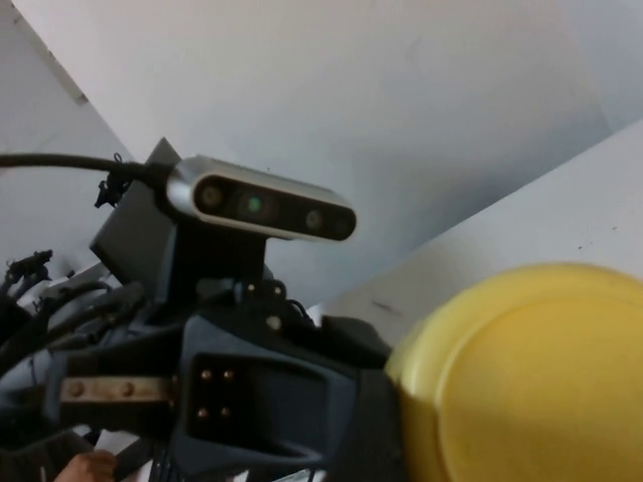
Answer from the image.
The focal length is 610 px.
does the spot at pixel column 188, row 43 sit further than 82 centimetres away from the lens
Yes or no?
yes

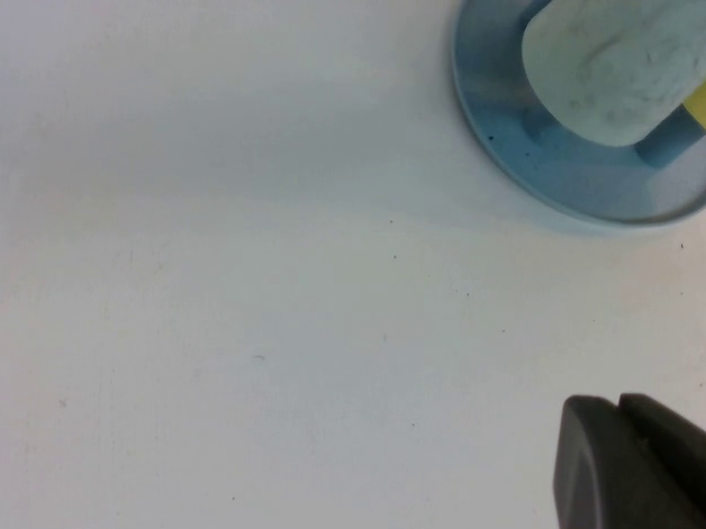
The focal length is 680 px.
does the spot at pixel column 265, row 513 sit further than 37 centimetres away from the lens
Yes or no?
no

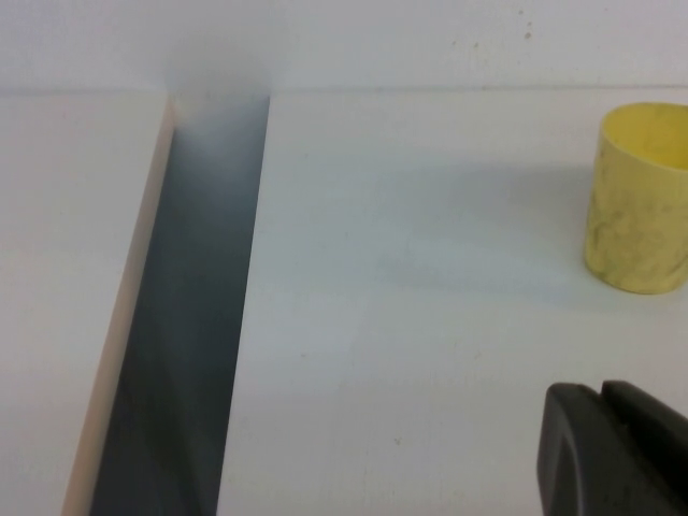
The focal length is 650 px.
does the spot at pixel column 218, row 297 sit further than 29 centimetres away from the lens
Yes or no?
yes

